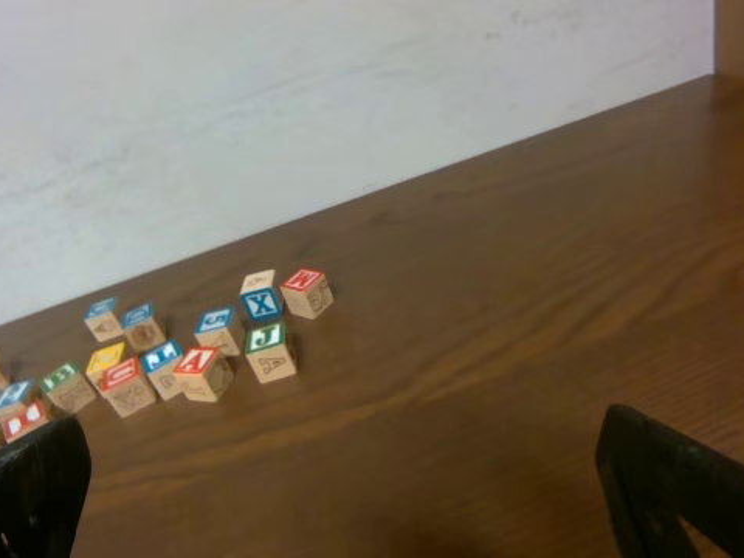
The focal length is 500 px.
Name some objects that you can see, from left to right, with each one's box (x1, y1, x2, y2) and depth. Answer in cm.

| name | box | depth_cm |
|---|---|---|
| wooden alphabet block | [3, 401, 51, 443] | 38.2 |
| wooden alphabet block | [40, 363, 96, 414] | 41.1 |
| wooden alphabet block | [85, 298, 124, 343] | 49.8 |
| wooden alphabet block | [85, 341, 126, 395] | 42.4 |
| wooden alphabet block | [102, 358, 157, 418] | 38.7 |
| wooden alphabet block | [122, 302, 166, 352] | 46.0 |
| wooden alphabet block | [141, 339, 183, 400] | 39.2 |
| wooden alphabet block | [174, 347, 234, 401] | 36.8 |
| wooden alphabet block | [195, 307, 245, 356] | 40.8 |
| wooden alphabet block | [240, 270, 284, 321] | 44.8 |
| wooden alphabet block | [246, 322, 296, 383] | 37.0 |
| wooden alphabet block | [281, 270, 333, 319] | 42.4 |

